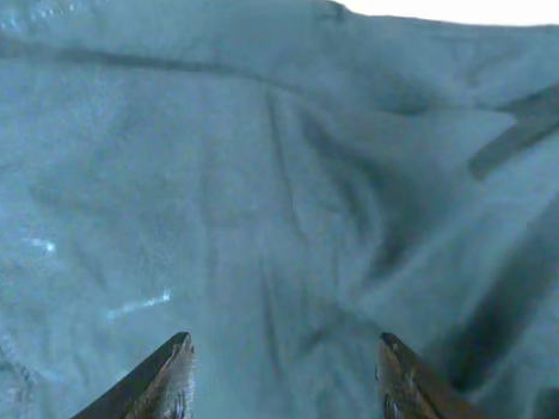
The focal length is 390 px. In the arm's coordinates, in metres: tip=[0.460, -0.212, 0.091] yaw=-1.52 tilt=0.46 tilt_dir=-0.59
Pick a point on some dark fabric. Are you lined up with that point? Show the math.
Dark fabric: at (281, 177)
Spot straight below the gripper: (228, 265)
Offset right in the picture: about 0.026 m
Offset up in the picture: about 0.044 m
Picture right, in the arm's axes = (cos(yaw), sin(yaw)) = (cos(-1.52), sin(-1.52)) = (0.051, -0.999)
Picture up, in the arm's axes = (-sin(yaw), cos(yaw)) = (0.999, 0.051)
Move = offset right * picture right + offset up * picture up = 0.026 * (0.051, -0.999) + 0.044 * (0.999, 0.051) = (0.045, -0.024) m
Goal = tip + move = (0.460, -0.212) + (0.045, -0.024) = (0.505, -0.236) m
Distance to move = sqrt(0.045^2 + (-0.024)^2) = 0.051 m
Lined up (within 0.02 m)? 0.051 >= 0.02, so no
